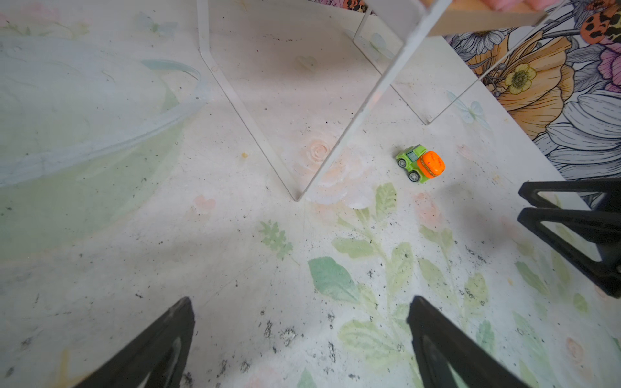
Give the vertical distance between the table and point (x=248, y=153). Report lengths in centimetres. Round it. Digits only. 0
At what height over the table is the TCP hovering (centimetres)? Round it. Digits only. 8
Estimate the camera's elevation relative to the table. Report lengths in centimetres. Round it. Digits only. 18
